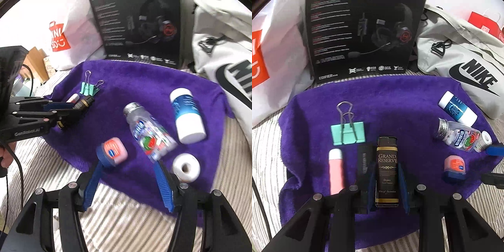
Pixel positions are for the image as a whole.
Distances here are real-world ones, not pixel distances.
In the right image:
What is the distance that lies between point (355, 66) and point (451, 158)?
0.236 metres

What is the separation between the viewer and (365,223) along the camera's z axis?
0.098 meters

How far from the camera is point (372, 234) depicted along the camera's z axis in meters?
0.089

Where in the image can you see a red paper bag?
(488, 27)

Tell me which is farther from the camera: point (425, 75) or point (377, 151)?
point (425, 75)

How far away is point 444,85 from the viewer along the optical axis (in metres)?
0.220

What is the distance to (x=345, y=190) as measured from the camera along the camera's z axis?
73 mm

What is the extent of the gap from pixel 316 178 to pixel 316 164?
1.8 centimetres

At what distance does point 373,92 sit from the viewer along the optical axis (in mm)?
191

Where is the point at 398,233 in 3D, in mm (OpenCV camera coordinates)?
(20, 118, 89)

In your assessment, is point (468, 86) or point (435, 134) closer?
point (435, 134)

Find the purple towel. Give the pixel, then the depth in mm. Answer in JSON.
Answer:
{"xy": [398, 101], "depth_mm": 201}

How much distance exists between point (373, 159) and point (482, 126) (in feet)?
0.721

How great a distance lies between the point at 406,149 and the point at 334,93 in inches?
5.35

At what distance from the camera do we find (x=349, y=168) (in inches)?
5.26

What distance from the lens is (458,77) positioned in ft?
0.689

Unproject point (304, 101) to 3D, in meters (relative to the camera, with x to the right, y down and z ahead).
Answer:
(-0.114, -0.040, 0.157)

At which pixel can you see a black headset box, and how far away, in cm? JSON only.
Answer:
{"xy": [363, 39], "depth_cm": 17.4}

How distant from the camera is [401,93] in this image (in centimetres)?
20.7

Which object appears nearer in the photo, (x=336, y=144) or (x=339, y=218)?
(x=339, y=218)

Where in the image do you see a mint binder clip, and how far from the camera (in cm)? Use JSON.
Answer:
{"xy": [347, 133], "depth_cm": 14.6}

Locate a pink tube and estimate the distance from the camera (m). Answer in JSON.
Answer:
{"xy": [335, 170], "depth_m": 0.121}

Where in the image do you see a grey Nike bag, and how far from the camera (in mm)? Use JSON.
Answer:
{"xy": [475, 64], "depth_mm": 170}
